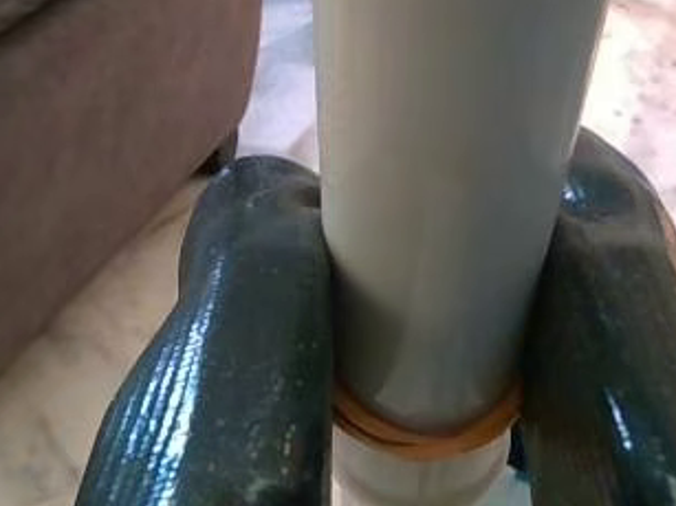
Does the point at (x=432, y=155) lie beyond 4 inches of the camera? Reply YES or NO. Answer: NO.
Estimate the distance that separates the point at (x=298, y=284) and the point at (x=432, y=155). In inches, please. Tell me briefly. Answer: The distance is about 0.6 inches.
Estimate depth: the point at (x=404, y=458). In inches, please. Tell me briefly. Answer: Somewhere near 3.6 inches.
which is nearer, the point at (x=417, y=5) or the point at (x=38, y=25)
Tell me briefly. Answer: The point at (x=417, y=5) is nearer the lens.
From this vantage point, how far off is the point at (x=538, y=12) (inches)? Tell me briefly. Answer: I'd say 2.3 inches.
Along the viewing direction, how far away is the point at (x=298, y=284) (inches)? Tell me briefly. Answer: About 2.9 inches from the camera.
